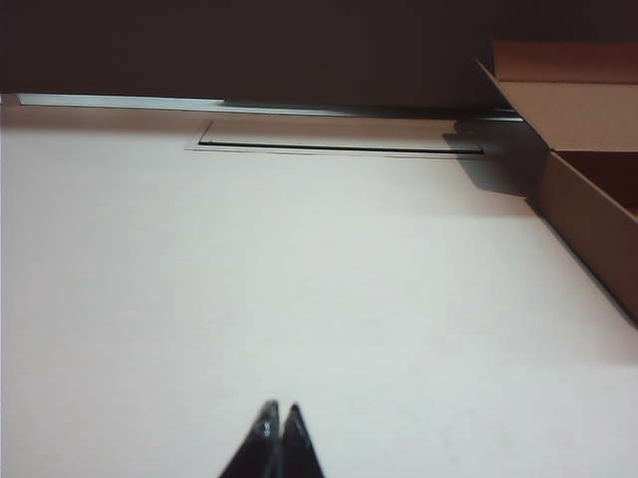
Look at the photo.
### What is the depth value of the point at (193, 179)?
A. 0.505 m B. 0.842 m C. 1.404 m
A

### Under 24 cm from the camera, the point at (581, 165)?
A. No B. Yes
A

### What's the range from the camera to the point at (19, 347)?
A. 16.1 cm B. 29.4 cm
B

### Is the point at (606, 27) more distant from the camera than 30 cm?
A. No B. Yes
B

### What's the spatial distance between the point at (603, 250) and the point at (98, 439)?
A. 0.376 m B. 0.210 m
A

